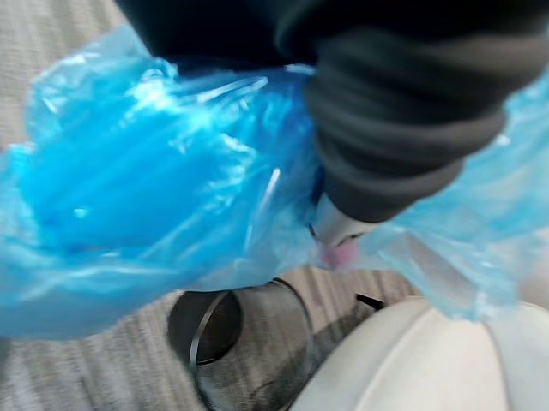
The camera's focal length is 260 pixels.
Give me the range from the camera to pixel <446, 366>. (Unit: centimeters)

48.0 cm.

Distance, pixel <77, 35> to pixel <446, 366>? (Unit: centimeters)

98.3 cm.

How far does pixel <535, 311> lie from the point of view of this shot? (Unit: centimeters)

58.9 cm.

